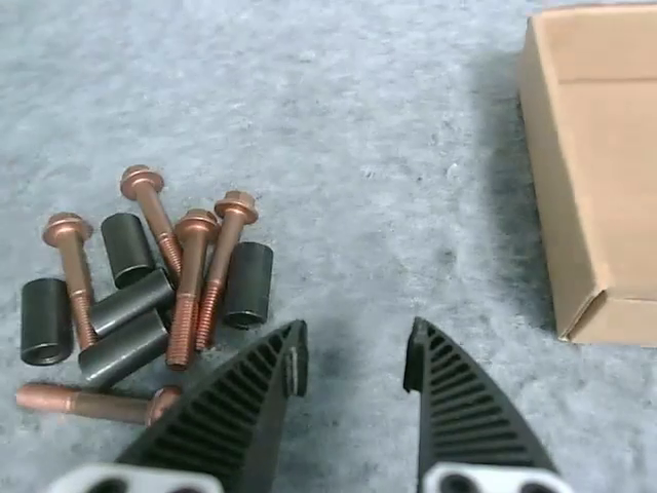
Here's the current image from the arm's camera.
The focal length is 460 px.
* **point (394, 20) range from camera:** 30.0 cm.
* **point (54, 74) range from camera:** 30.7 cm.
* **point (562, 327) range from camera:** 16.9 cm.
* **point (530, 192) range from camera:** 21.4 cm.
* **point (357, 185) range from camera:** 22.7 cm.
